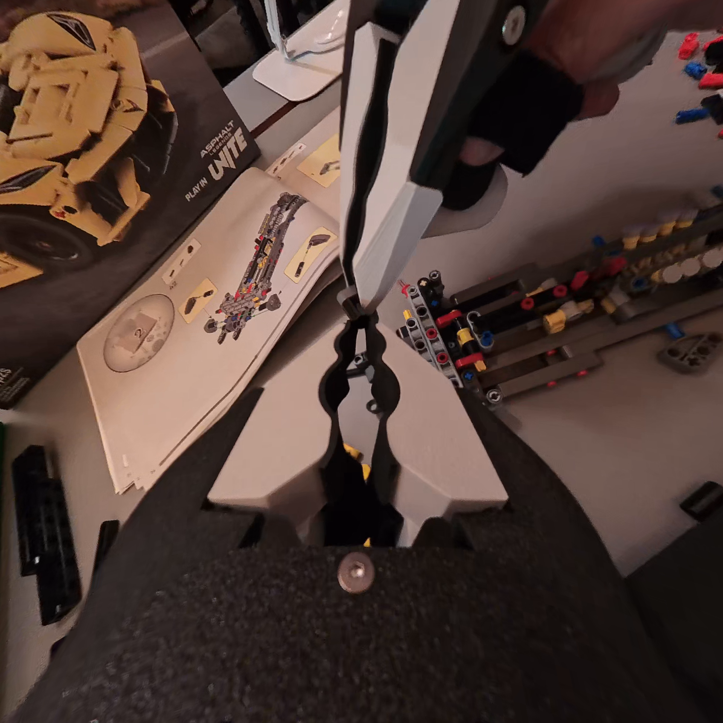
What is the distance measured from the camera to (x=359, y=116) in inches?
4.63

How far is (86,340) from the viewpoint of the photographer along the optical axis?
31.5 cm

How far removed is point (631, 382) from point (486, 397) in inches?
3.04

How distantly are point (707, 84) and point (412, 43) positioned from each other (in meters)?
0.264

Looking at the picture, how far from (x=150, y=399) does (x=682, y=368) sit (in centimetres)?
35.2

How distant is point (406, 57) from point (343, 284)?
0.156 metres

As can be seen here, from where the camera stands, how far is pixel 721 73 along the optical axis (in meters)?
0.203

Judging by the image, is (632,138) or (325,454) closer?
(325,454)

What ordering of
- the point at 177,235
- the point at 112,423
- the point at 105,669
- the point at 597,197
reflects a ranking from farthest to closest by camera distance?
the point at 177,235
the point at 112,423
the point at 597,197
the point at 105,669

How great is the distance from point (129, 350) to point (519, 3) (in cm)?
34.4

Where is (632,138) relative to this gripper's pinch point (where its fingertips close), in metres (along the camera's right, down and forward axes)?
(0.187, -0.139, 0.056)

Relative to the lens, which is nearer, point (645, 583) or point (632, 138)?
point (645, 583)

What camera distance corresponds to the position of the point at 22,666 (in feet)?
0.657

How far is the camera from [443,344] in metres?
0.168

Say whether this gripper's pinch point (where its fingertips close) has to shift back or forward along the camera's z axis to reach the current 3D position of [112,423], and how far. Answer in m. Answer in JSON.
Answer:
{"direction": "forward", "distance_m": 0.106}

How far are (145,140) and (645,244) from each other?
1.256ft

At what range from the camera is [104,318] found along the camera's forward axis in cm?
32.1

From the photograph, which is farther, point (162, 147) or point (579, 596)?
point (162, 147)

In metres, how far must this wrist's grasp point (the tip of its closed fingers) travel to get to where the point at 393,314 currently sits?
0.070

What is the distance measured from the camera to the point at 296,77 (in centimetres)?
38.6

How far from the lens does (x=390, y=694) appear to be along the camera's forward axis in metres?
0.038

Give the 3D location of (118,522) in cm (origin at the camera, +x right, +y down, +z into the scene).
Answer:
(-17.6, 11.6, 21.9)

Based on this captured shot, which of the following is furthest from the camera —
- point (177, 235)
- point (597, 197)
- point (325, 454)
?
point (177, 235)

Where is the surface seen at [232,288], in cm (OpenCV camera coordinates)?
(-11.3, -6.4, 26.5)

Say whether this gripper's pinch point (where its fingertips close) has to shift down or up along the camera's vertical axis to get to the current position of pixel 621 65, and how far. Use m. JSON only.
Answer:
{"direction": "up", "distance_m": 0.098}

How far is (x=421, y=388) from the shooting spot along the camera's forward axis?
9.6 centimetres

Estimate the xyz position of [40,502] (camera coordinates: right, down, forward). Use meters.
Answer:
(-0.244, 0.108, 0.231)
